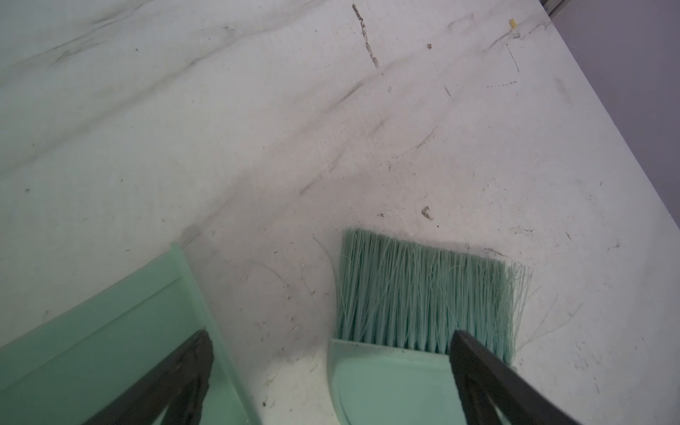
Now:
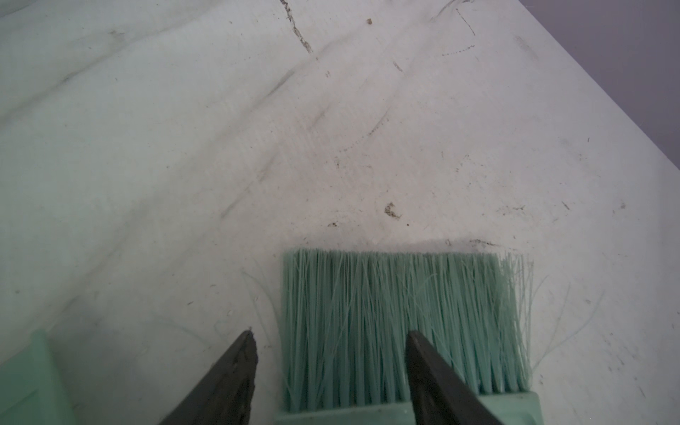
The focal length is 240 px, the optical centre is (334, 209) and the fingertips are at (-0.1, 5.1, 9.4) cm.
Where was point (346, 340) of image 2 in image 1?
[385, 301]
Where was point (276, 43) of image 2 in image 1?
[351, 55]
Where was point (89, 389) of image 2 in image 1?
[209, 295]
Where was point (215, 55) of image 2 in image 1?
[302, 59]
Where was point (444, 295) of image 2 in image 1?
[459, 284]
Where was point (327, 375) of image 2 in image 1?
[369, 321]
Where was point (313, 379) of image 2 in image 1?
[359, 322]
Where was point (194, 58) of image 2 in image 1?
[286, 59]
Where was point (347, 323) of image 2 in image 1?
[387, 289]
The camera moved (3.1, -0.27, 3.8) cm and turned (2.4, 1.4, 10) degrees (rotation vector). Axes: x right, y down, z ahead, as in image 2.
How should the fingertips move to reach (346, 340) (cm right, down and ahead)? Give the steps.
Same point in image 1: (385, 301)
Lens distortion: small
Without the rotation = (385, 301) rotated by (-2.4, -1.4, -10) degrees = (396, 302)
Parallax in x = 396 - 346 = 50 px
Pixels from centre = 396 - 334 = 62 px
Depth = (focal length * move right - pixels from centre * move ahead) / parallax = (240 * 3.1 - 62 * 3.8) / 50 = (744 - 235.6) / 50 = 508.4 / 50 = 10.2 cm
Right of the camera ~ 0.5 cm
Down from the camera ~ 5.2 cm
Offset = (right, down, depth) - fingertips = (0.5, 5.2, 10.2) - (-0.1, 5.1, 9.4) = (0.6, 0.1, 0.8) cm
Would the fingertips close on that exact spot? maybe
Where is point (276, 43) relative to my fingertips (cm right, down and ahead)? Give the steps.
Same point in image 1: (351, 55)
Lens distortion: small
Without the rotation = (351, 55) rotated by (-2.4, -1.4, -10) degrees = (319, 69)
Parallax in x = 319 - 276 = 43 px
Pixels from centre = 319 - 334 = -15 px
Depth = (focal length * move right - pixels from centre * move ahead) / parallax = (240 * 3.1 - (-15) * 3.8) / 43 = (744 - (-57)) / 43 = 801 / 43 = 18.6 cm
Right of the camera ~ -4.4 cm
Down from the camera ~ -12.1 cm
Offset = (right, down, depth) - fingertips = (-4.4, -12.1, 18.6) - (-0.1, 5.1, 9.4) = (-4.3, -17.2, 9.2) cm
Would the fingertips close on that exact spot? no
